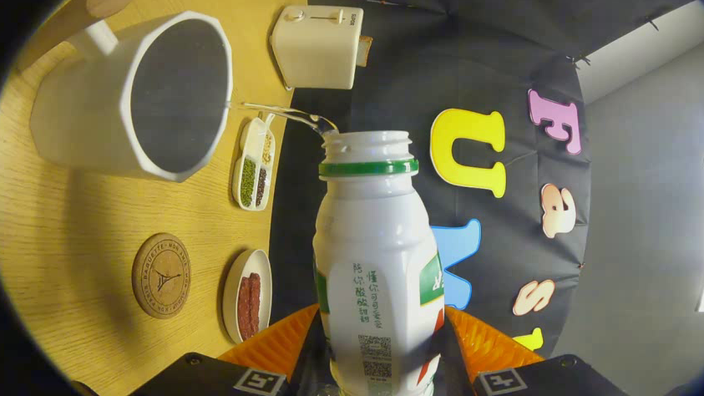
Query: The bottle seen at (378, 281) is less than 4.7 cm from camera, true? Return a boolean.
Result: False
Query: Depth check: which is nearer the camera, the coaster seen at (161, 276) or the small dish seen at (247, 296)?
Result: coaster
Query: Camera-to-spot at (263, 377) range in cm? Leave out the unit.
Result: 6.5
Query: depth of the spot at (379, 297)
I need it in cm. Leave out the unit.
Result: 8.7
